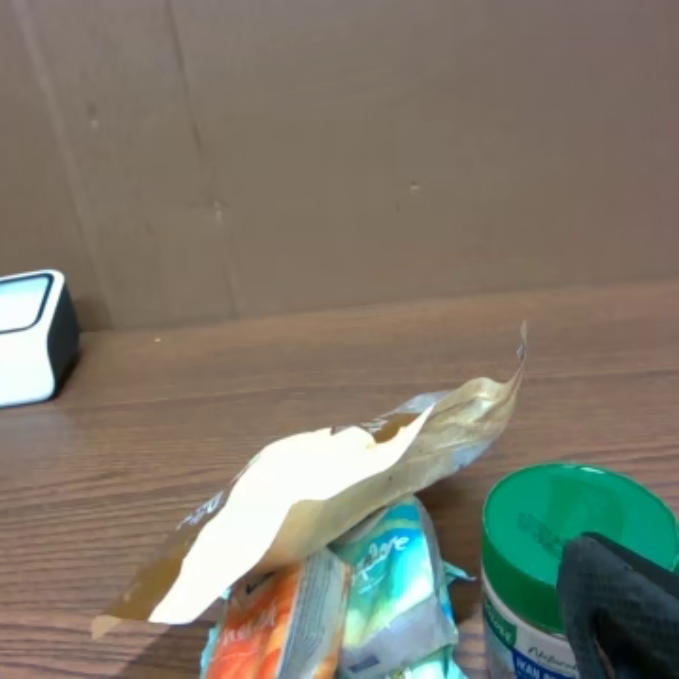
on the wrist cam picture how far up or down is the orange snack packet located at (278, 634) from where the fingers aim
11.0 cm down
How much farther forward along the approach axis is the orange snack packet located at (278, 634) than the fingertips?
7.8 cm
